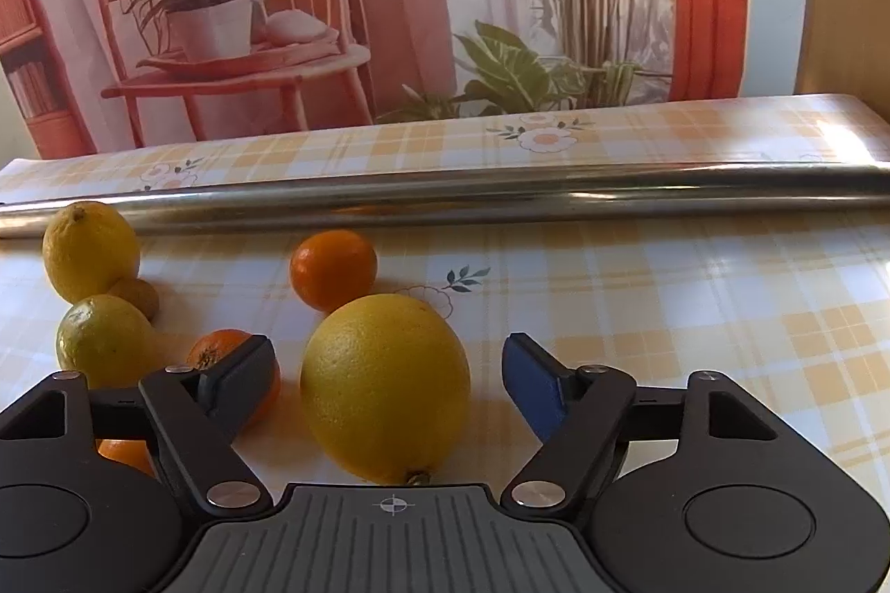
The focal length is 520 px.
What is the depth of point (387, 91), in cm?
69.2
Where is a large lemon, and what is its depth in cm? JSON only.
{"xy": [105, 339], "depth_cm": 18.9}
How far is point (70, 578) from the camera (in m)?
0.037
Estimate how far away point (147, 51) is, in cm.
71.5
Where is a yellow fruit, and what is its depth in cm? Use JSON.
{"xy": [385, 367], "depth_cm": 14.2}
